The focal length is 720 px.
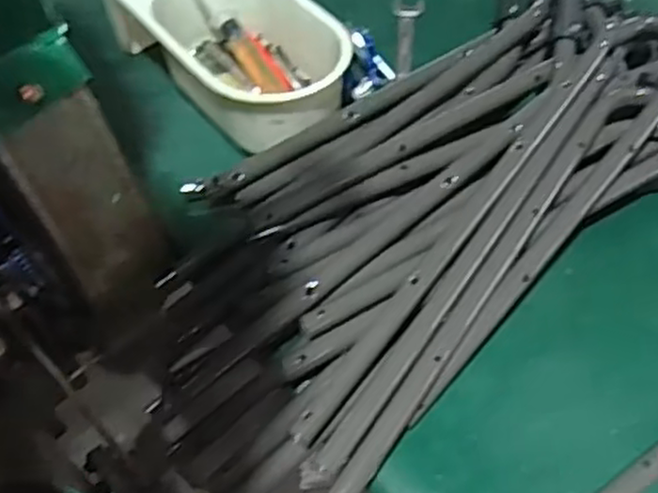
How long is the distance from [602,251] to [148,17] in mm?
497

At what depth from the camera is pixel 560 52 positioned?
0.669 m

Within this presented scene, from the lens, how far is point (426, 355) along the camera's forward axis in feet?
1.744

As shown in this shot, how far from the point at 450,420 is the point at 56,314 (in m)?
0.629

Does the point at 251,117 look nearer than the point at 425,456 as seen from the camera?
No

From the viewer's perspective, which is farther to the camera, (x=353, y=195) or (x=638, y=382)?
(x=353, y=195)

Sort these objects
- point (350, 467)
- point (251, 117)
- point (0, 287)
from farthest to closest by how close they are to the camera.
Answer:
point (0, 287), point (251, 117), point (350, 467)

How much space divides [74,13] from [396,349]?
614 mm

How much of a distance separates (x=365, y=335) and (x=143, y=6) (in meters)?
0.436

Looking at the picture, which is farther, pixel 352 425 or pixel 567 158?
pixel 567 158

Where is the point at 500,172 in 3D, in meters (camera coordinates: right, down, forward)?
(0.144, -0.062, 0.604)

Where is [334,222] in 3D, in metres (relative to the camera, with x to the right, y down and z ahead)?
(0.005, -0.021, 0.638)

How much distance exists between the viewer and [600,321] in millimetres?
573

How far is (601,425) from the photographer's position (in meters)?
0.515

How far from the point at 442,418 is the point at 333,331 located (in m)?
0.106

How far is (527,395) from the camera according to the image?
537mm

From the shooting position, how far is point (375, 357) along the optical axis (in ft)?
1.729

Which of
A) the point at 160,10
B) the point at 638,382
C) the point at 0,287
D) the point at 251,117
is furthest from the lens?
the point at 0,287

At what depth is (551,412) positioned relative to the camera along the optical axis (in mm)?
527

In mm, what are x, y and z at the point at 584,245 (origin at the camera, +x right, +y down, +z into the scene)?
(224, -1, 622)

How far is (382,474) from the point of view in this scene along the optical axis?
0.506 m

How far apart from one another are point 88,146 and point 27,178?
48mm

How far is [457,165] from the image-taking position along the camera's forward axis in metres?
0.622
